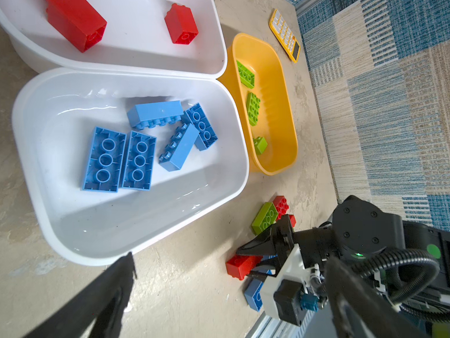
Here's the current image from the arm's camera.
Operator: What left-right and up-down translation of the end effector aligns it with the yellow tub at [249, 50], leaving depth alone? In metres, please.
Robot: right by 0.047, up by 0.089
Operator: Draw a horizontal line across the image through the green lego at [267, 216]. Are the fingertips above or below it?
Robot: below
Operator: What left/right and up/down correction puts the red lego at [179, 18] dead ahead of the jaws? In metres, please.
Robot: left by 0.071, up by 0.128
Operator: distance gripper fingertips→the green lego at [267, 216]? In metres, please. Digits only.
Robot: 0.318
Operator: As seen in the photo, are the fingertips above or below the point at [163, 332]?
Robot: above
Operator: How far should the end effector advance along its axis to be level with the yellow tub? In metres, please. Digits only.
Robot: 0.390
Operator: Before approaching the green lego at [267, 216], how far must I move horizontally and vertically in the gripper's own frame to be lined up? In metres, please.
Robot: right by 0.079, down by 0.191
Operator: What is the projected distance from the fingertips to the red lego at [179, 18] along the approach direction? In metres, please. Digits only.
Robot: 0.288
